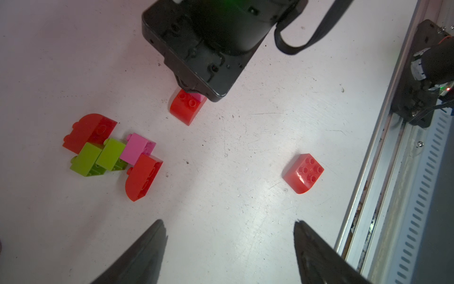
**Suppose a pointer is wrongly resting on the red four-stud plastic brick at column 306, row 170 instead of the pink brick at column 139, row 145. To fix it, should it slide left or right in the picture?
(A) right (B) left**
(B) left

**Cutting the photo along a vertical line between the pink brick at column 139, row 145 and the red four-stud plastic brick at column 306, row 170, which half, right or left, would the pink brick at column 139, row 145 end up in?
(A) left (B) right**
(A) left

